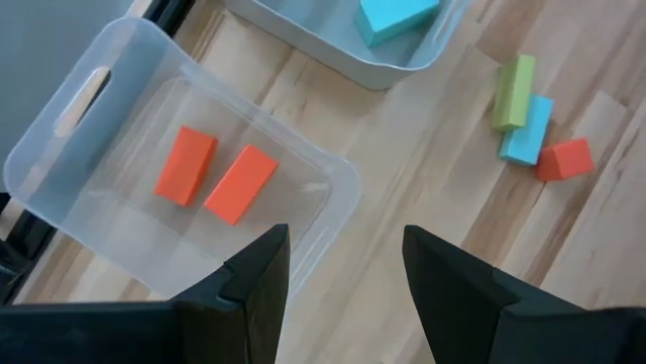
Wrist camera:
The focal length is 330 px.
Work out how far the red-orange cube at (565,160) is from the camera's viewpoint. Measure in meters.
0.280 m

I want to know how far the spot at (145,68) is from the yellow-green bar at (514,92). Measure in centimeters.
30.9 cm

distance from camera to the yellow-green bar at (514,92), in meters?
0.279 m

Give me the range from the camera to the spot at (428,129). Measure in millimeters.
302 mm

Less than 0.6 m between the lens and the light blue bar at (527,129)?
yes

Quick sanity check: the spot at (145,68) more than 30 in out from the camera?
no

